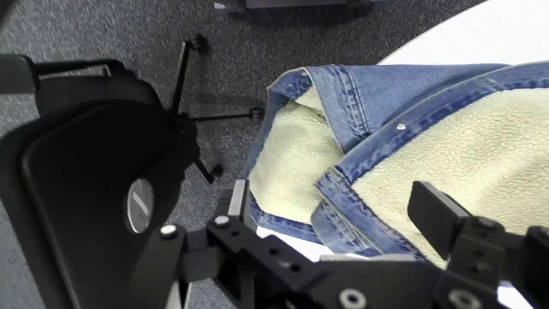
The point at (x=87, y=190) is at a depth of 47.7 cm.
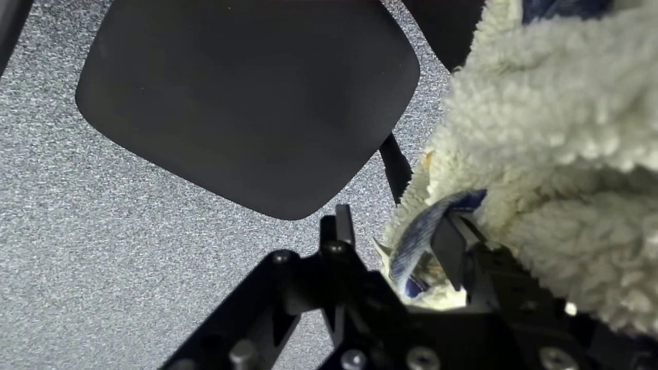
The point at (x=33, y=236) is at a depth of 120.3 cm.
